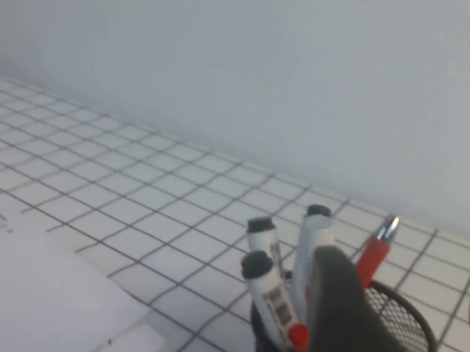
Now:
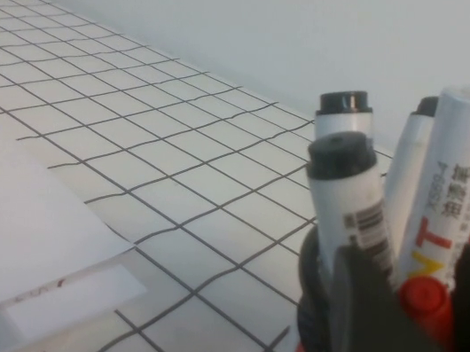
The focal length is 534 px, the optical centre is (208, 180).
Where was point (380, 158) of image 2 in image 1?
[329, 200]
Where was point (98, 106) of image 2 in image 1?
[103, 190]
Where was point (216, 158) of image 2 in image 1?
[200, 222]
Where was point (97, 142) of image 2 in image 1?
[107, 222]
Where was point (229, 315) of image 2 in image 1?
[222, 346]
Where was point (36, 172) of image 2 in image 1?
[76, 264]
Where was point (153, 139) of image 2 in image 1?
[150, 213]
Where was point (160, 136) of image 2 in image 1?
[155, 209]
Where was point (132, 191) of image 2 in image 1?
[141, 261]
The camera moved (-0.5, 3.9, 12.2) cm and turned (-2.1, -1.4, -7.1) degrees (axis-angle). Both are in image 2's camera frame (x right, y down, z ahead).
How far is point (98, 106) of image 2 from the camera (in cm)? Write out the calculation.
Same point in image 1: (103, 190)
Lens distortion: small
Without the rotation = (103, 190) rotated by (2.1, 1.4, 7.1) degrees = (117, 158)
Parallax in y = 158 - 106 = 52 px
Pixels from centre = 158 - 180 = -22 px
Depth = (focal length * move down - pixels from centre * move ahead) / parallax = (534 * 3.9 - (-22) * 12.2) / 52 = (2082.6 - (-268.4)) / 52 = 2351 / 52 = 45.2 cm
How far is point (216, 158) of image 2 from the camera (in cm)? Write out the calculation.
Same point in image 1: (200, 222)
Lens distortion: small
Without the rotation = (200, 222) rotated by (2.1, 1.4, 7.1) degrees = (209, 202)
Parallax in y = 202 - 158 = 44 px
Pixels from centre = 202 - 180 = 22 px
Depth = (focal length * move down - pixels from centre * move ahead) / parallax = (534 * 3.9 - 22 * 12.2) / 44 = (2082.6 - 268.4) / 44 = 1814.2 / 44 = 41.2 cm
